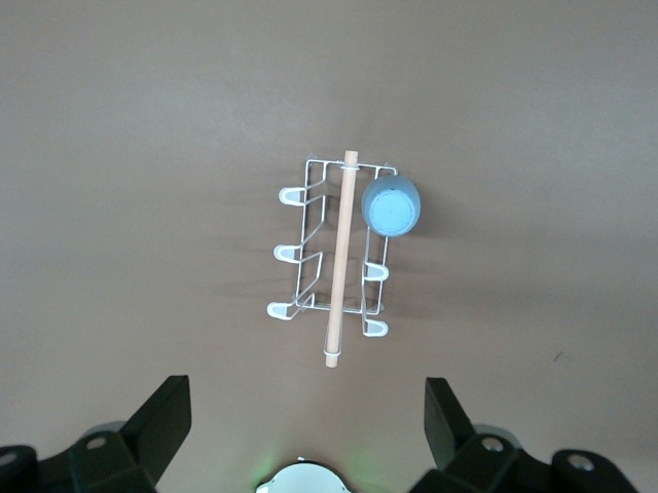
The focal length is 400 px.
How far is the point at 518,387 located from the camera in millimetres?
652

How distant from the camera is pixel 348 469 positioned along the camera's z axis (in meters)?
0.71

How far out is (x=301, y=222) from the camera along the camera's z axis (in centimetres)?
61.7

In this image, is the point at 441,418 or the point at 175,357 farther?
the point at 175,357

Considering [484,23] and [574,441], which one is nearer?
[484,23]

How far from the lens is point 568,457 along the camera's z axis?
0.326ft

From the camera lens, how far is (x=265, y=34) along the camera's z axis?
56.3 cm

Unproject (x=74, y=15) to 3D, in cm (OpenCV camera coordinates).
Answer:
(-37.3, -34.1, 57.3)

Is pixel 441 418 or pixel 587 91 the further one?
pixel 587 91

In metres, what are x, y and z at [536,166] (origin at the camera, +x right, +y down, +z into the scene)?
(0.297, -0.122, 0.576)

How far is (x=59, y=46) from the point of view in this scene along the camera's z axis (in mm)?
584

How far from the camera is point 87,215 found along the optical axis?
63.7 cm

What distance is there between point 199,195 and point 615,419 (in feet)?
2.52

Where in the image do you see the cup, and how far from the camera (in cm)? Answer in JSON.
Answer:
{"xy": [392, 205], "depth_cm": 44.2}

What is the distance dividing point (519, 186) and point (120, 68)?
2.016ft

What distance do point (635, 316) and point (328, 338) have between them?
0.50m

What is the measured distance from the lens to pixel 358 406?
67.9cm

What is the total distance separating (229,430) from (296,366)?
0.591ft
